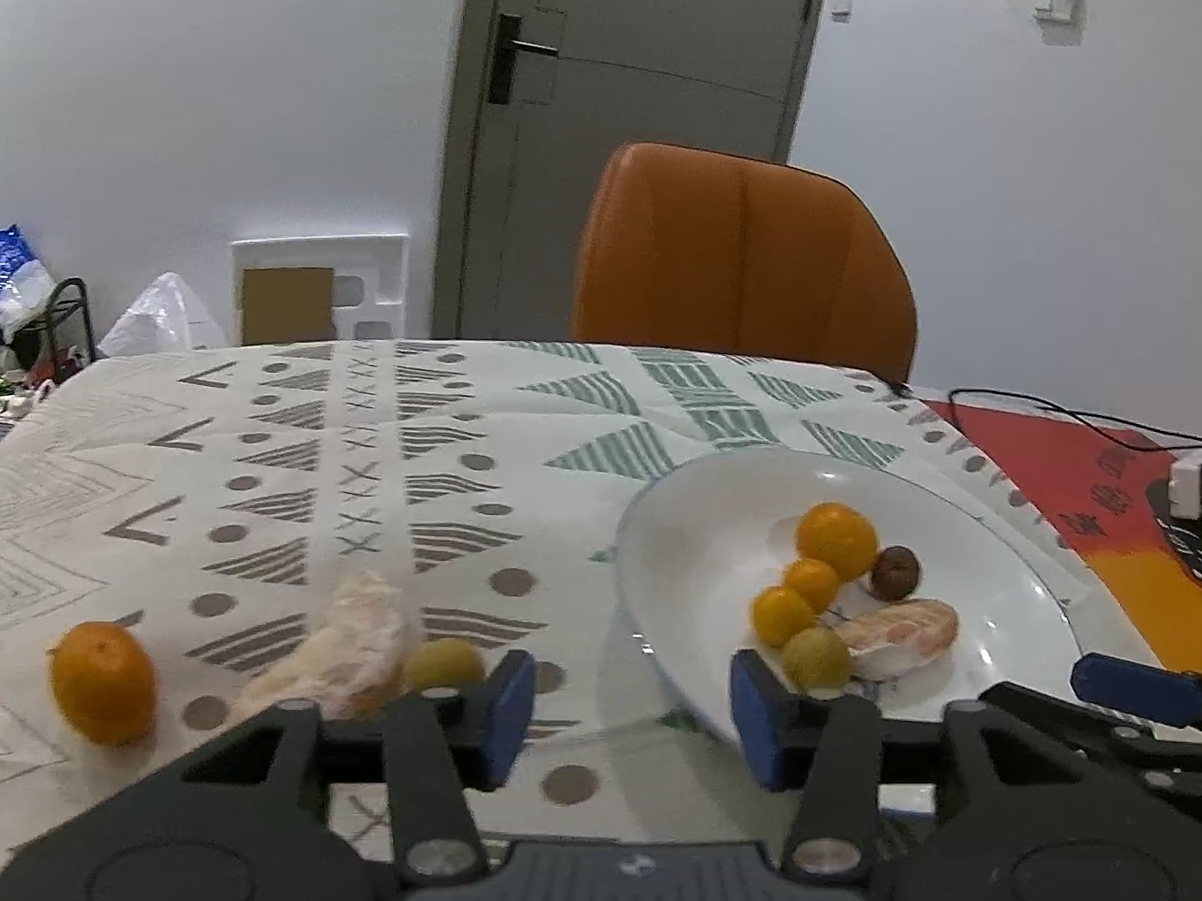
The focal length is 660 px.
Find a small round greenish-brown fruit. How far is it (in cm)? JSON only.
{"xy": [815, 658], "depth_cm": 22.7}
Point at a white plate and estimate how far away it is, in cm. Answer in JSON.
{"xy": [707, 534], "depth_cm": 28.9}
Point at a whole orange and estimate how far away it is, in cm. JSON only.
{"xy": [99, 666], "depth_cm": 15.3}
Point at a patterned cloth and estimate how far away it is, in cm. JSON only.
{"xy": [187, 498], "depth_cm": 26.9}
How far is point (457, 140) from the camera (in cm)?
134.9
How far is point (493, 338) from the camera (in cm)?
166.1
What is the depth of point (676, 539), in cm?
27.5
